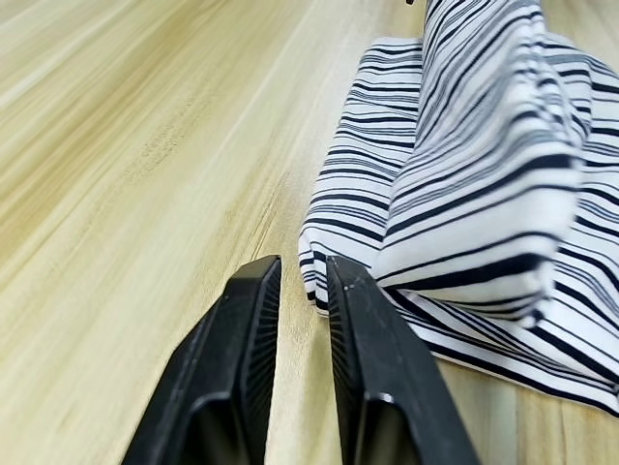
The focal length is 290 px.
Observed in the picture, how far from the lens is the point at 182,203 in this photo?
0.543ft

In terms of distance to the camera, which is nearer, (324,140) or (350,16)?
(324,140)

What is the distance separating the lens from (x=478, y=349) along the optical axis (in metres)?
0.117

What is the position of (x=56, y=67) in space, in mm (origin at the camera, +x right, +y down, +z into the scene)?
(-224, -159, 253)

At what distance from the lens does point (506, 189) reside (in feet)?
0.301

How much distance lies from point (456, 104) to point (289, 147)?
9.4 centimetres

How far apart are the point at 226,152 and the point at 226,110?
4.3 centimetres

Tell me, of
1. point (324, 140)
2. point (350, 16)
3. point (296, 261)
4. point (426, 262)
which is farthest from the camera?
point (350, 16)

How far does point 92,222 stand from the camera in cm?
16.1

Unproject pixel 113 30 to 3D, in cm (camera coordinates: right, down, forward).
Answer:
(-19.4, -21.4, 28.5)

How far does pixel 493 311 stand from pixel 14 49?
0.456 meters

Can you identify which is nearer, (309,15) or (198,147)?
(198,147)

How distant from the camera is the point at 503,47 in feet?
0.427

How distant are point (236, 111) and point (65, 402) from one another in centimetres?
18.7

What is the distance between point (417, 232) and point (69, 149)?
0.742 feet

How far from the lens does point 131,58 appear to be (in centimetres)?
25.4

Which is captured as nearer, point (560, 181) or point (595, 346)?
point (560, 181)

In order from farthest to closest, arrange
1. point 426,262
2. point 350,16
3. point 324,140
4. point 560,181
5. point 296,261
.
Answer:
point 350,16 → point 324,140 → point 296,261 → point 426,262 → point 560,181

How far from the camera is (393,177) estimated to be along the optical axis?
0.538 feet

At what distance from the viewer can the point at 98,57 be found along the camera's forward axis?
0.258 m

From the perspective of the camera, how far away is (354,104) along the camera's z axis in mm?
201

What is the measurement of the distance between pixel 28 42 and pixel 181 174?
28.7 cm

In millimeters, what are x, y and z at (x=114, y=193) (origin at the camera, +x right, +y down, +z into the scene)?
(-115, -32, 172)
